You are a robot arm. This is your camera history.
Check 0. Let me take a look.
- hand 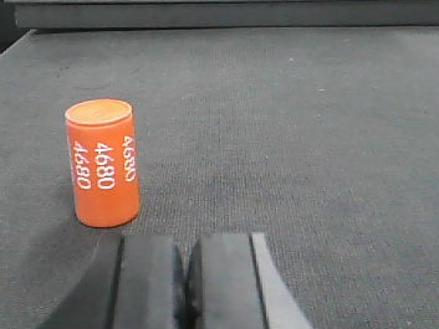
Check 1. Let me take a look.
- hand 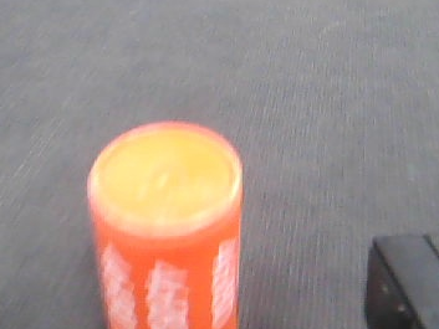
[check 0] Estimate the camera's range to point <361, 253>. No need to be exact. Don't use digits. Forty centimetres.
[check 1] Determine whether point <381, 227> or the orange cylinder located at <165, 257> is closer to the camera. The orange cylinder located at <165, 257>.
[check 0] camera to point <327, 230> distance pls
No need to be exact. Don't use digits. Forty-two centimetres.
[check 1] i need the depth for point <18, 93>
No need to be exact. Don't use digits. Thirty-three centimetres.
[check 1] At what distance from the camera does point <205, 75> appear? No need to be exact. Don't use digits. Thirty-six centimetres.
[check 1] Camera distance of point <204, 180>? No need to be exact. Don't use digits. Seventeen centimetres.
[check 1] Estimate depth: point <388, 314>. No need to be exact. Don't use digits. Ten centimetres.
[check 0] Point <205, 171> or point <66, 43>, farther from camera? Point <66, 43>.
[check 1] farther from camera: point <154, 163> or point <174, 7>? Point <174, 7>.
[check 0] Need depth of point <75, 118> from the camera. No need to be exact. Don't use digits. Forty centimetres.
